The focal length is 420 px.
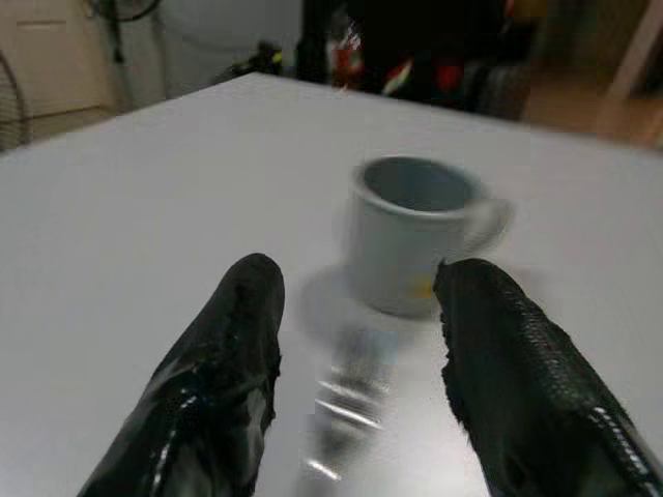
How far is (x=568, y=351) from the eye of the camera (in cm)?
6.3

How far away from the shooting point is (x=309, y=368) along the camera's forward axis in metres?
0.245

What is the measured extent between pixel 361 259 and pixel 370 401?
84 millimetres

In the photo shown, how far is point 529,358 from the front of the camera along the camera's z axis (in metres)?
0.063

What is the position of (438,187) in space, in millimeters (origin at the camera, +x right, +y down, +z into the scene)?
(74, -35, 282)

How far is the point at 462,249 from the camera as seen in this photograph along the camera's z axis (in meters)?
0.253

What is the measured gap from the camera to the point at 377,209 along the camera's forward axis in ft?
0.774

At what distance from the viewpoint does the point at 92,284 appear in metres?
0.289

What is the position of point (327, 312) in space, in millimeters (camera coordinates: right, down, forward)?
(0, 48, 282)

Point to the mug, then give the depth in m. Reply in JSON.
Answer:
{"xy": [406, 233], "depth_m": 0.232}

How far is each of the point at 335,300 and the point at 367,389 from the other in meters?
0.072

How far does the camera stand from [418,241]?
233 millimetres

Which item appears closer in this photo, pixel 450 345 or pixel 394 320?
pixel 450 345

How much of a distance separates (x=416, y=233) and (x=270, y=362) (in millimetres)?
167

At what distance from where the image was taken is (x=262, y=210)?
0.385 m

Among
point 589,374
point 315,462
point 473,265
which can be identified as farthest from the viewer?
point 315,462
